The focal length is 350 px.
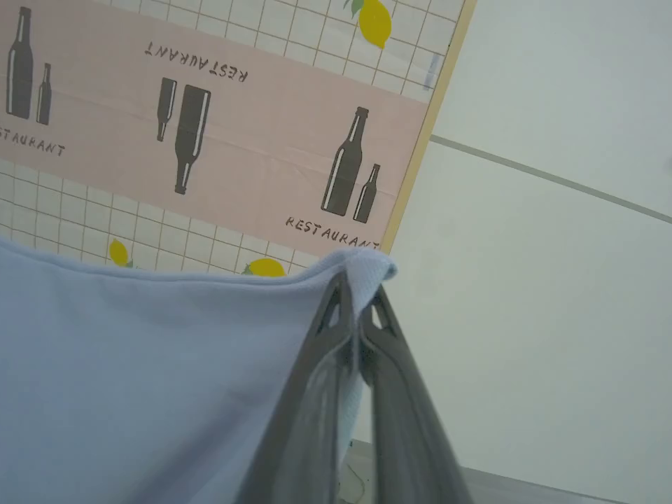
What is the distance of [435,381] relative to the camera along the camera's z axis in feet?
2.94

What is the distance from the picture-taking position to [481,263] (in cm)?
81.8

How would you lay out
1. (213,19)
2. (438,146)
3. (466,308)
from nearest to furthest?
(213,19), (438,146), (466,308)

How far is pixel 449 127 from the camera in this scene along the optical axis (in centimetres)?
75.1

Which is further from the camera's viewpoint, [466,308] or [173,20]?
[466,308]

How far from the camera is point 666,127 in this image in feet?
2.38

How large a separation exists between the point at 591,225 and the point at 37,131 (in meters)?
1.16

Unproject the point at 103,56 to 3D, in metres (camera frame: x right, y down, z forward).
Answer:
(-0.399, -0.336, 0.584)

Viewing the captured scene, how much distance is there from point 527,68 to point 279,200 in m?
0.59

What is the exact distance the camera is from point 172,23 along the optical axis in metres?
0.57

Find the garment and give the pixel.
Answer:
[70, 384]

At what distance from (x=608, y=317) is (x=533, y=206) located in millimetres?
354

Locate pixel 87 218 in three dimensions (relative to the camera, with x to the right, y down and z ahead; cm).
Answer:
(-46.5, -6.4, 64.9)

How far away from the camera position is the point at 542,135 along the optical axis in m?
0.75

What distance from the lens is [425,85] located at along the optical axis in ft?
1.89

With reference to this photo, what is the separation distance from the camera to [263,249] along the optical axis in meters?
0.65

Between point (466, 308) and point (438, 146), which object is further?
point (466, 308)

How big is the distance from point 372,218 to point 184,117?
14.74 inches
